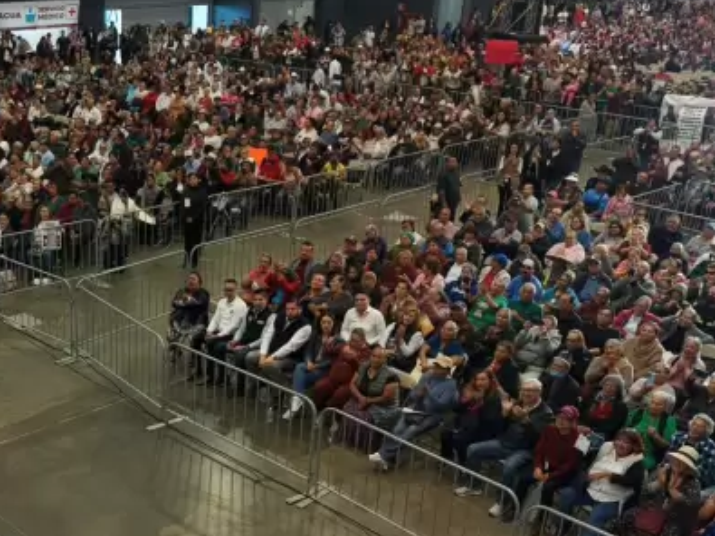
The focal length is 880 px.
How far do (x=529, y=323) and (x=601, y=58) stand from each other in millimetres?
16715

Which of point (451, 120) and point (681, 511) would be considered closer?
point (681, 511)

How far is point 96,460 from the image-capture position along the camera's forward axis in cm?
816

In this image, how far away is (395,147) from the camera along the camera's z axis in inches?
638

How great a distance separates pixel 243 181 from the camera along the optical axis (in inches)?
548

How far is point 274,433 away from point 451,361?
1907mm

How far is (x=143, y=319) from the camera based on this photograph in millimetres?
11201

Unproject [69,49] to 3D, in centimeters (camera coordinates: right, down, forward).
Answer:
(-767, -583, 2352)

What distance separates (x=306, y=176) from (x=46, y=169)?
13.3ft

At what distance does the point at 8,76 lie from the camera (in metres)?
20.6

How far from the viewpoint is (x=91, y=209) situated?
12423 mm

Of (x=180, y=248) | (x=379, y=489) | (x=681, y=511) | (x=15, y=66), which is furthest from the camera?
(x=15, y=66)

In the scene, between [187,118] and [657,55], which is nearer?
[187,118]

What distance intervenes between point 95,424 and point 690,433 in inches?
218

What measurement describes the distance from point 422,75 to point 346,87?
7.89 ft

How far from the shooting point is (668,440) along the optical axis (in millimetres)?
7274

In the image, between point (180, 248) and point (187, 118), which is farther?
point (187, 118)

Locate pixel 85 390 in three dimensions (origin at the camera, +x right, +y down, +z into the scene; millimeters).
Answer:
(-2863, 1284, 9373)

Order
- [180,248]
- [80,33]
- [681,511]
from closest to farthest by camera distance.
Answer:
1. [681,511]
2. [180,248]
3. [80,33]

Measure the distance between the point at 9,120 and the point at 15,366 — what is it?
6.83 m

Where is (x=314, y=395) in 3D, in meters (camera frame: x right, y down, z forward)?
(-0.42, 1.23, 8.58)

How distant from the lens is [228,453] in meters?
8.42

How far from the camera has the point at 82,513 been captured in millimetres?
7420
